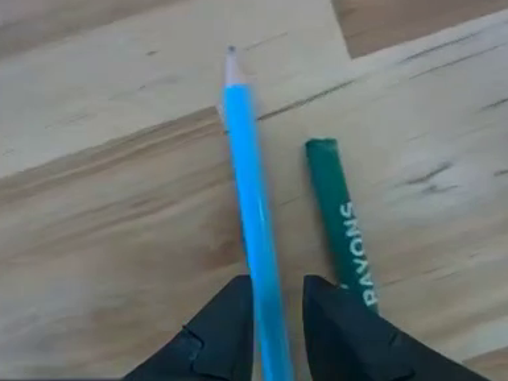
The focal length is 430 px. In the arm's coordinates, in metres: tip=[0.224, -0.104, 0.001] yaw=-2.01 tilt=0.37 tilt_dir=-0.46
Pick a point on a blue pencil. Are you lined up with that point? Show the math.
Blue pencil: pixel (254, 208)
Where the gripper would land: (278, 292)
Error right in the image ≈ -0.007 m
Error up in the image ≈ 0.023 m
Image right, in the arm's axes = (cos(yaw), sin(yaw)) = (cos(-2.01), sin(-2.01)) = (-0.425, -0.905)
Image up, in the arm's axes = (-sin(yaw), cos(yaw)) = (0.905, -0.425)
Move = error right * image right + error up * image up = -0.007 * (-0.425, -0.905) + 0.023 * (0.905, -0.425) = (0.024, -0.003) m
New position = tip + move = (0.224, -0.104) + (0.024, -0.003) = (0.248, -0.107) m
Length of the move = sqrt(0.024^2 + (-0.003)^2) = 0.024 m
Lined up (within 0.02 m)? 0.024 >= 0.02, so no
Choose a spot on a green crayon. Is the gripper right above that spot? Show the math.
Green crayon: pixel (342, 234)
Where the gripper would land: (278, 292)
Error right in the image ≈ 0.019 m
Error up in the image ≈ 0.017 m
Image right, in the arm's axes = (cos(yaw), sin(yaw)) = (cos(-2.01), sin(-2.01)) = (-0.425, -0.905)
Image up, in the arm's axes = (-sin(yaw), cos(yaw)) = (0.905, -0.425)
Move = error right * image right + error up * image up = 0.019 * (-0.425, -0.905) + 0.017 * (0.905, -0.425) = (0.007, -0.024) m
New position = tip + move = (0.224, -0.104) + (0.007, -0.024) = (0.231, -0.128) m
Length of the move = sqrt(0.007^2 + (-0.024)^2) = 0.025 m
Lined up (within 0.02 m)? 0.025 >= 0.02, so no
